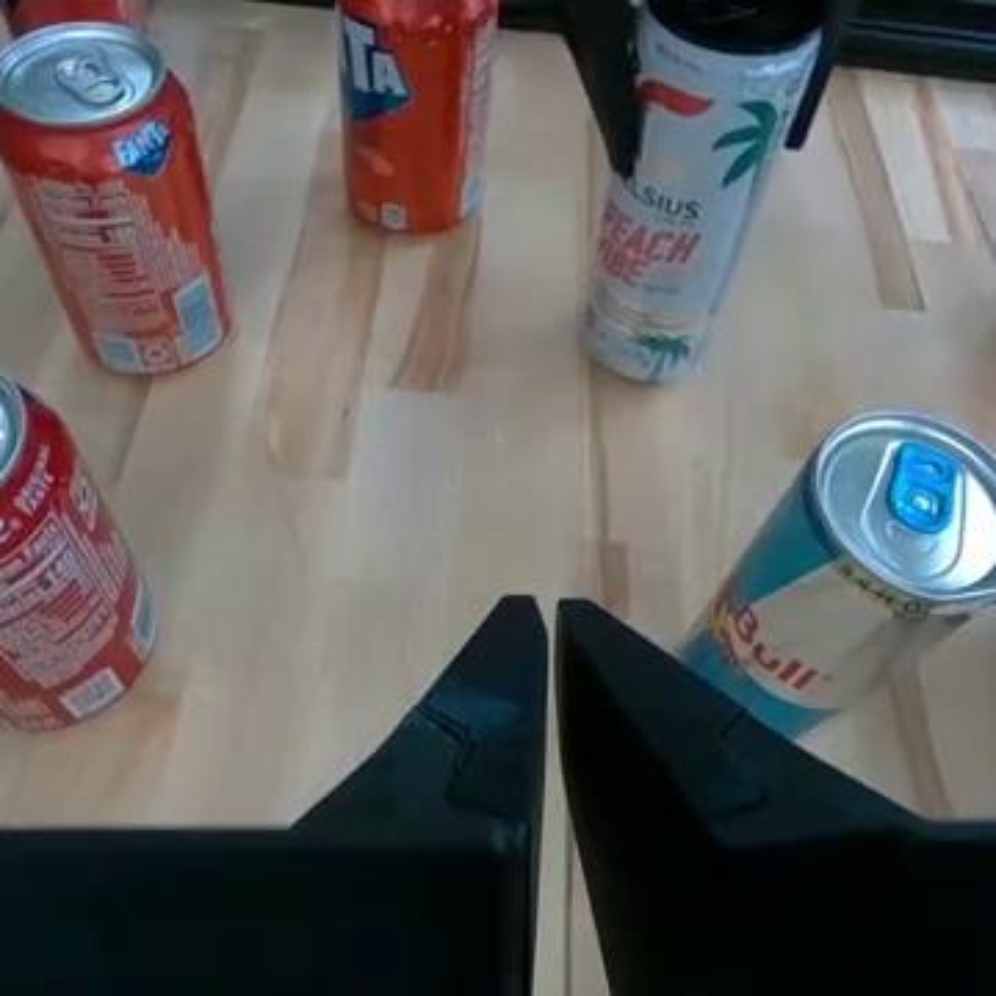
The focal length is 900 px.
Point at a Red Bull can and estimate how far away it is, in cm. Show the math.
Location: (867, 571)
Edge pixels: (773, 509), (943, 637)
Apparent size = sqrt((943 - 773)^2 + (637 - 509)^2) = 213 px
Real size: about 4.9 cm
Depth = focal length * real size / apparent size = 900 * 4.9 / 213 = 20.7 cm
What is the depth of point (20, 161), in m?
0.287
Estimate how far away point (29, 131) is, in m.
0.280
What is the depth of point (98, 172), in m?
0.287
